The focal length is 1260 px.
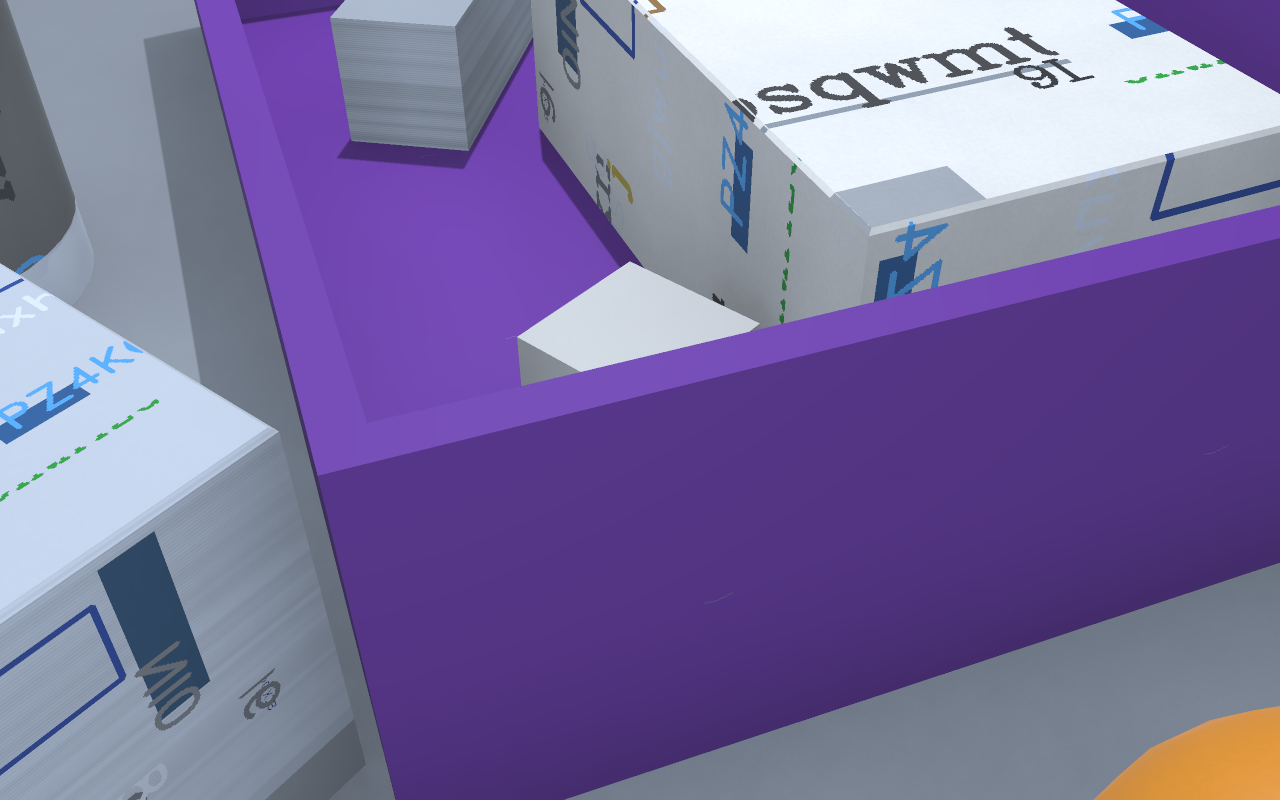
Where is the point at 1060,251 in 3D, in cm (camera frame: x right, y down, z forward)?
(6.9, -2.4, 20.5)

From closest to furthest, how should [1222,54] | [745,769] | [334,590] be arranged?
[745,769] < [334,590] < [1222,54]

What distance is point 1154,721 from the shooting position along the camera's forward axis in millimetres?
196

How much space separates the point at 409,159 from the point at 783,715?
0.623 feet

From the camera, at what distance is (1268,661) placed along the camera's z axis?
0.20m

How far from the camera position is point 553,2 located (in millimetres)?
296

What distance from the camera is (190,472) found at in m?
0.14

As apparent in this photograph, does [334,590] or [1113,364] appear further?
[334,590]

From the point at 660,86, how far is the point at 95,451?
5.55 inches

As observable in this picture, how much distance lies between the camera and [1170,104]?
0.21m

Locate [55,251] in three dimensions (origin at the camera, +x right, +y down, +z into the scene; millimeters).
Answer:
(-127, -32, 274)

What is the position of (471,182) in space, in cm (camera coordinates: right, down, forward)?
(-4.2, -5.5, 31.6)

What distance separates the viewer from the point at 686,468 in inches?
5.96

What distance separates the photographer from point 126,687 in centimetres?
14.3

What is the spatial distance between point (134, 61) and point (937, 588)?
0.30 m

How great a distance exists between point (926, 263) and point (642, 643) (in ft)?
0.24

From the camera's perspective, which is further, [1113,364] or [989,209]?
[989,209]

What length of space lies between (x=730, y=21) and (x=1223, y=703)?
149 millimetres

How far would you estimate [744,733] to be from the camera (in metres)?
0.19

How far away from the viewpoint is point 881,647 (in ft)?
0.63

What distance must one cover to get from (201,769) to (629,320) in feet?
0.34

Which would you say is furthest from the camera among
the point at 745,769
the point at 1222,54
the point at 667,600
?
the point at 1222,54

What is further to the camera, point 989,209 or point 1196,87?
point 1196,87
